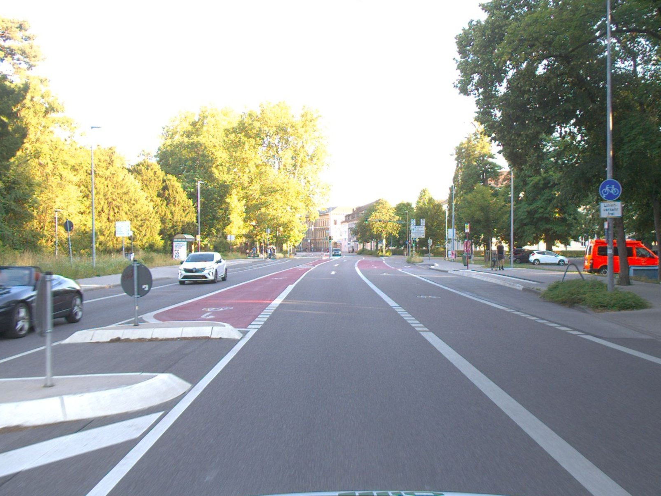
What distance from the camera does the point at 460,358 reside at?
9.60m

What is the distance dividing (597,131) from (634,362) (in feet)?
58.9

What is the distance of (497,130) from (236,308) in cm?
1287

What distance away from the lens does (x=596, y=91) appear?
978 inches

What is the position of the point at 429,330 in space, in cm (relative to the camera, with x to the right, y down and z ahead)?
(193, 153, 1295)

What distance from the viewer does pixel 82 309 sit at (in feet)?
50.0

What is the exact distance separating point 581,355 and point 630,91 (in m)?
18.4

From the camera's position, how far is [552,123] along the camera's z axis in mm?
24408

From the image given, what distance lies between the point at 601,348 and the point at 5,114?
17.5m

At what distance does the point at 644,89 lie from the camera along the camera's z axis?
22.2 m

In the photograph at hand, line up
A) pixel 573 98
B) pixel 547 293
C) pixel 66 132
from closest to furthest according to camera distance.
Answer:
pixel 547 293 < pixel 573 98 < pixel 66 132

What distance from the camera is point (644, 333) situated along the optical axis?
13110 millimetres

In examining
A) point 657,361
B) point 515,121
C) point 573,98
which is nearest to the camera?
point 657,361

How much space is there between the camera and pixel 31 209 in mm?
51558

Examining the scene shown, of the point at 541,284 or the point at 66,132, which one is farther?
the point at 66,132

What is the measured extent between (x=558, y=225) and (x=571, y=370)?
6385cm

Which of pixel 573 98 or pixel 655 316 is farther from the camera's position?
pixel 573 98

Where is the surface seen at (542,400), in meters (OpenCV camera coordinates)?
(2.20, 1.51, 6.84)

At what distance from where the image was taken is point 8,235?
49.3m

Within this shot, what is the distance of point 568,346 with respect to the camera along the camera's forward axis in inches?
430

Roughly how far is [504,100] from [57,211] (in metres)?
42.9

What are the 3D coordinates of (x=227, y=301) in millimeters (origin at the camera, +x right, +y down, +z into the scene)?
(-3160, 1552, 20638)

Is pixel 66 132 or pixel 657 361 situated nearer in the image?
pixel 657 361
